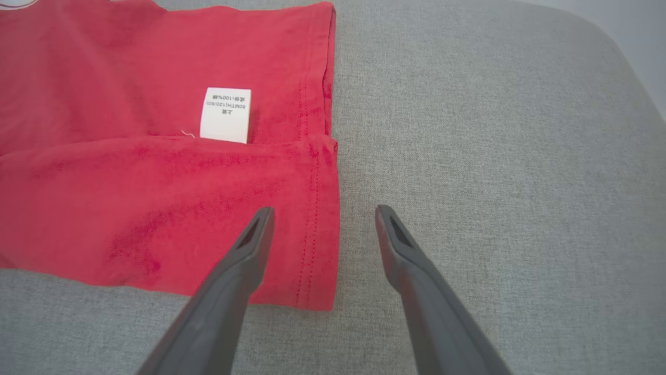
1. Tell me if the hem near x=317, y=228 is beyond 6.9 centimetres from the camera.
Yes.
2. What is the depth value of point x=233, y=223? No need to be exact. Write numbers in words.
Fifteen centimetres.
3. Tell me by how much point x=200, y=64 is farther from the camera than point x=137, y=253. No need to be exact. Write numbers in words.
Five centimetres.
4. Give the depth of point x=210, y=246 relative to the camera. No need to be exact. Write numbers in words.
Fourteen centimetres.
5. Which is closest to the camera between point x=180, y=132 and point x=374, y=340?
Point x=374, y=340.
